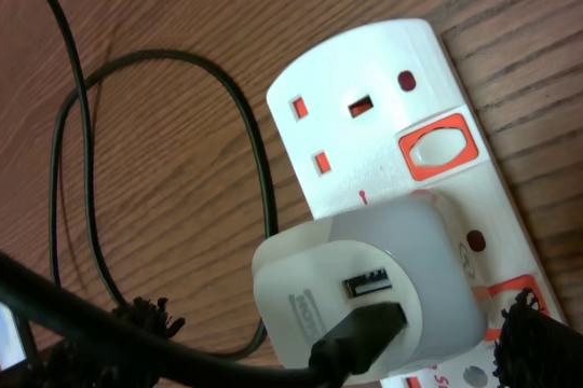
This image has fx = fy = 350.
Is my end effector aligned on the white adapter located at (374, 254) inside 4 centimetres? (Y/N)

Y.

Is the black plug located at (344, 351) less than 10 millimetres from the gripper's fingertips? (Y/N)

N.

